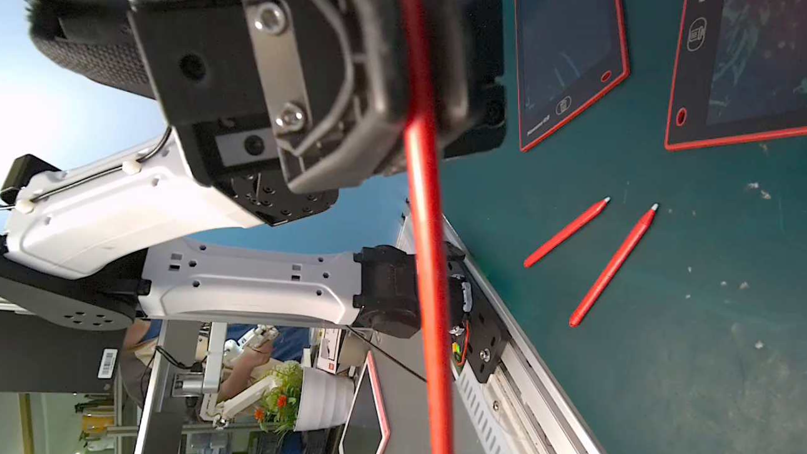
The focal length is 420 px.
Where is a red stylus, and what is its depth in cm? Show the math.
Location: (646, 221)
Opposite edges: (570, 326), (658, 204)
Size in the image = sqrt((658 - 570)**2 + (326 - 204)**2) = 150 px
Actual size ~ 11.3 cm
Distance from the camera = focal length * actual size / size in the image = 420 * 11.3 / 150 = 31.6 cm
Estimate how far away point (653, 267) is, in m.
0.293
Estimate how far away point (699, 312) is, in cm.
26.1
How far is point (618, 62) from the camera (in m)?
0.340
